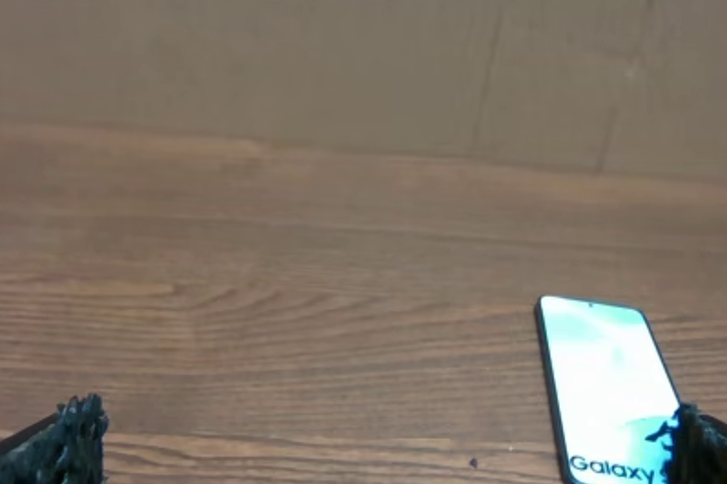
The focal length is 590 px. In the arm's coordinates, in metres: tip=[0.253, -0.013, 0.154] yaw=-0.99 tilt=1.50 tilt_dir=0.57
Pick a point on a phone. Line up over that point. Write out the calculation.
Phone: pixel (602, 383)
Going straight down, the gripper lands: below the picture
Gap right in the picture ≈ 0.147 m
Gap up in the picture ≈ 0.191 m
Picture right, in the arm's axes = (cos(yaw), sin(yaw)) = (cos(-0.99), sin(-0.99)) = (0.549, -0.836)
Picture up, in the arm's axes = (-sin(yaw), cos(yaw)) = (0.836, 0.549)
Move = gap right × picture right + gap up × picture up = 0.147 × (0.549, -0.836) + 0.191 × (0.836, 0.549) = (0.240, -0.018) m
Goal = tip + move = (0.253, -0.013) + (0.240, -0.018) = (0.493, -0.031) m
Distance to move = √(0.240² + (-0.018)²) = 0.241 m
Lined up before the move (within 0.02 m)? 0.241 ≥ 0.02, so no
